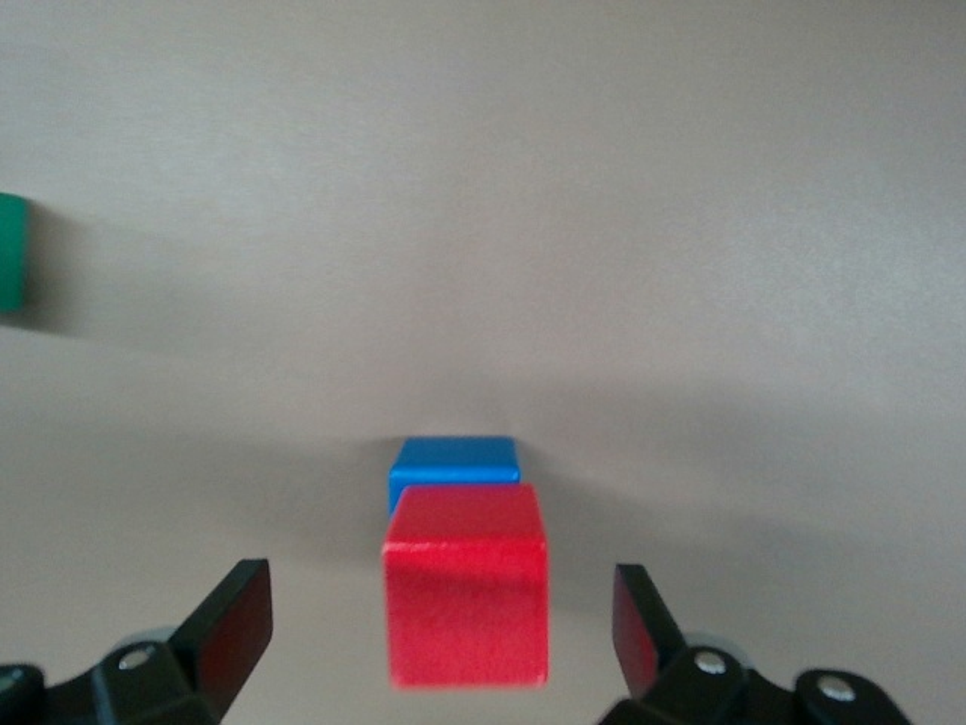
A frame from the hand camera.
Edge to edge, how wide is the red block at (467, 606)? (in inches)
1.9 in
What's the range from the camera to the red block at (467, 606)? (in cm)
17.3 cm
